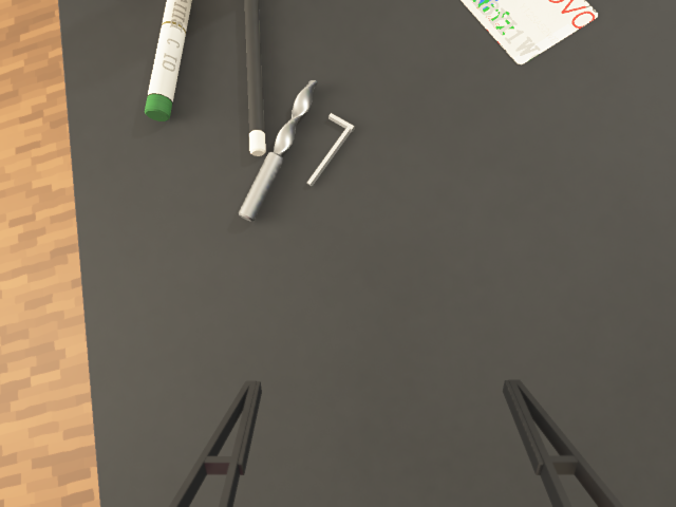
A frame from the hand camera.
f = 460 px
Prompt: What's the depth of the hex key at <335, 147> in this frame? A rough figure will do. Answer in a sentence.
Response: The range from the camera to the hex key at <335, 147> is 26cm.

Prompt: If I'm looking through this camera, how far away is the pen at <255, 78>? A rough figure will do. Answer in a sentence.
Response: From the viewpoint of this photo, the pen at <255, 78> is 28cm away.

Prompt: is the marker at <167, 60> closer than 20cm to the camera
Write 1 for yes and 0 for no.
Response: 0

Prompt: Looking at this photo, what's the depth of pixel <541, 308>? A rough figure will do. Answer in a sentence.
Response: The camera is separated from pixel <541, 308> by 23cm.

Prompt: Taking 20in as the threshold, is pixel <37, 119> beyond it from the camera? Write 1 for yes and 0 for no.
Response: 1

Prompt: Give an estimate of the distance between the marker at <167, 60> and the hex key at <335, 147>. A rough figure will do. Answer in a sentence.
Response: The straight-line distance between the marker at <167, 60> and the hex key at <335, 147> is 12cm.

